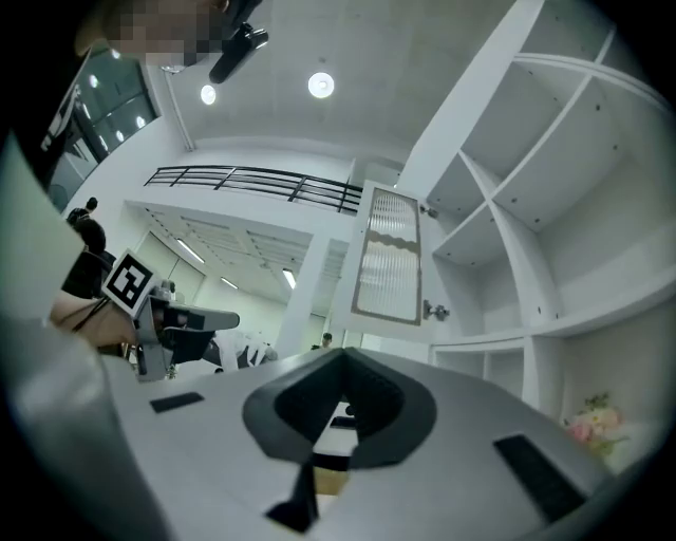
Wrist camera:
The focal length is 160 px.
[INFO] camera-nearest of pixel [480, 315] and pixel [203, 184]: pixel [480, 315]
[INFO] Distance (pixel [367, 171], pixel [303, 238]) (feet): 9.4
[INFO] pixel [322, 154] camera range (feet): 11.1
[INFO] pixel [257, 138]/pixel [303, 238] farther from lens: pixel [257, 138]
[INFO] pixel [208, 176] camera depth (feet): 8.2
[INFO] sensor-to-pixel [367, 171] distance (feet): 12.1
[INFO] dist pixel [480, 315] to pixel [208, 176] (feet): 14.5
